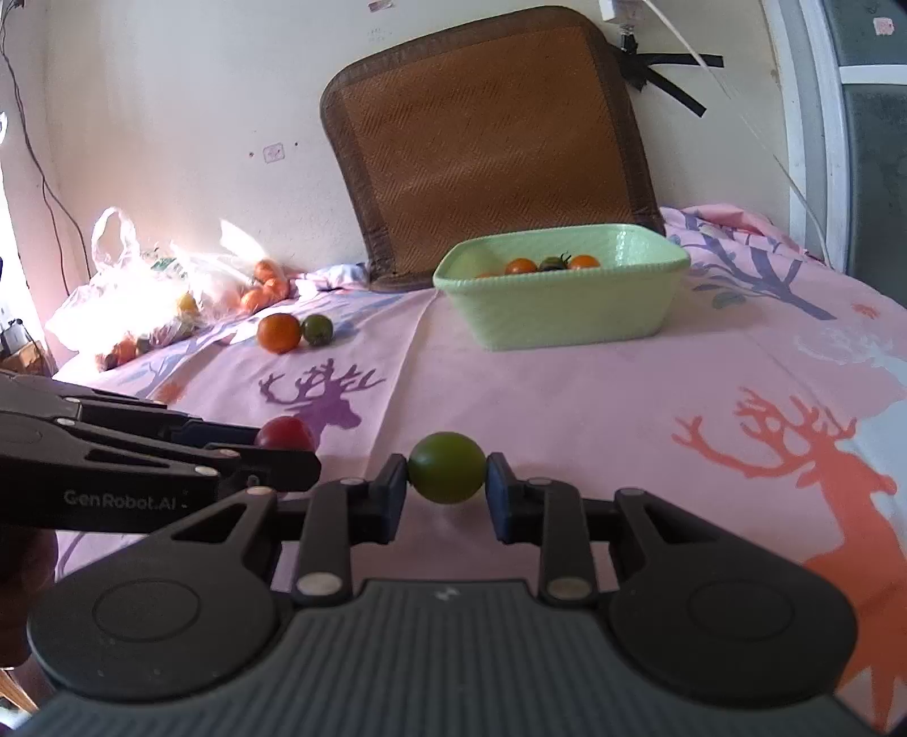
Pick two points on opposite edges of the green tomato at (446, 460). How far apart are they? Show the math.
Real size ≈ 2.4 cm
Endpoints: (446, 432), (446, 503)
Size in the image = 503 - 432 = 71 px
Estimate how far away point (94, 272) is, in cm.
64.1
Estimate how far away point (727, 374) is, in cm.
20.0
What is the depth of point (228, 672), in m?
0.036
